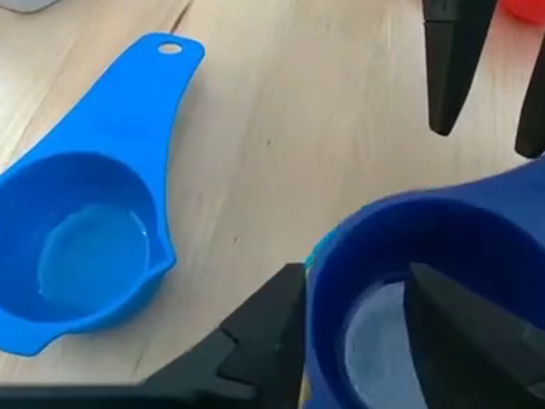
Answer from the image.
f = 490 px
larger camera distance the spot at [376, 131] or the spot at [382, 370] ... The spot at [376, 131].
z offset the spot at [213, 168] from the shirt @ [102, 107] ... Not in the image.
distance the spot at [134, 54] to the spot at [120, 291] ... 97 millimeters.
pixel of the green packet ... No green packet visible.
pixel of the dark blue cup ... [493, 252]
